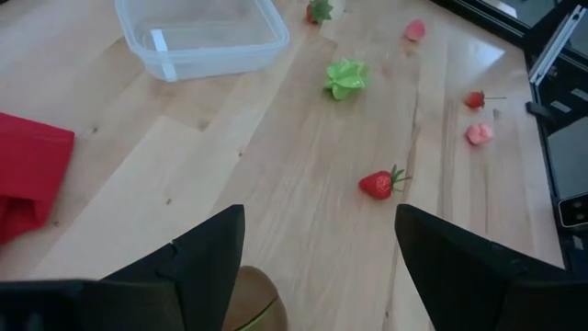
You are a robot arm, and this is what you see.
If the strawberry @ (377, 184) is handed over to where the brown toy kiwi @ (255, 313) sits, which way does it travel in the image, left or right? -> left
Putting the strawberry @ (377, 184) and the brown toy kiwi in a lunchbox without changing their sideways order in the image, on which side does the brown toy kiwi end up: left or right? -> left
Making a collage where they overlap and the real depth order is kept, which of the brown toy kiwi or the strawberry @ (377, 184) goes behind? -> the strawberry
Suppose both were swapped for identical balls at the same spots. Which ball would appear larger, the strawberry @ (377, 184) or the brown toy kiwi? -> the brown toy kiwi
